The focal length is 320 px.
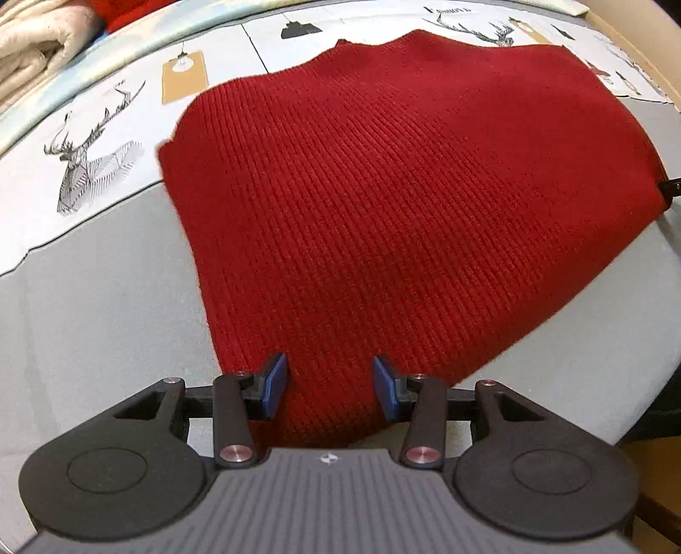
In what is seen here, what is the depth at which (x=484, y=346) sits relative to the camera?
0.528 feet

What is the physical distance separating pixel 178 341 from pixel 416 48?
0.352 meters

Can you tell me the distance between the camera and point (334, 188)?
7.11 inches

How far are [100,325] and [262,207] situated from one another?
15.6 cm

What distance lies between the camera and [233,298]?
171 mm

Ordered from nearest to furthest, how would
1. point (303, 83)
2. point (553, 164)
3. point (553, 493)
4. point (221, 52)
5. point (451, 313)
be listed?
point (553, 493) → point (451, 313) → point (553, 164) → point (303, 83) → point (221, 52)

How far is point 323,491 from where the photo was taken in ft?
0.163

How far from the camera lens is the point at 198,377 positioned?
0.181m

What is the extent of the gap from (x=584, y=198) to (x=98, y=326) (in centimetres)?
37.9

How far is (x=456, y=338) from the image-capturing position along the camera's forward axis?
156 millimetres

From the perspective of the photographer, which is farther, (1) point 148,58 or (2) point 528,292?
(1) point 148,58

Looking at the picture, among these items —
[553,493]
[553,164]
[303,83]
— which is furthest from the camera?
[303,83]

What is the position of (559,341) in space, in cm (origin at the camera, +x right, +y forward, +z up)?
(15.9, 17.8, -3.9)

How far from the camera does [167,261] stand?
0.210m

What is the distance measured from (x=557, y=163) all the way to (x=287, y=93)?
22.0 centimetres

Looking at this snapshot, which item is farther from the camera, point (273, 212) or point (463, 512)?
point (273, 212)

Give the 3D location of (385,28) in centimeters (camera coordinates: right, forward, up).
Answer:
(7.3, 33.0, 35.5)

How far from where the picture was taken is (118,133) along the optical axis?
270mm

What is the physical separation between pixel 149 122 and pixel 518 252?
361 mm

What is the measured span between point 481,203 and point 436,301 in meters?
0.069

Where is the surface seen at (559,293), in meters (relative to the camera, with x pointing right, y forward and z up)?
(0.147, 0.169, -0.006)

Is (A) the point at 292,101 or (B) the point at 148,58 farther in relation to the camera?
(B) the point at 148,58

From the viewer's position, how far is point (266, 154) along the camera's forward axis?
0.193 m
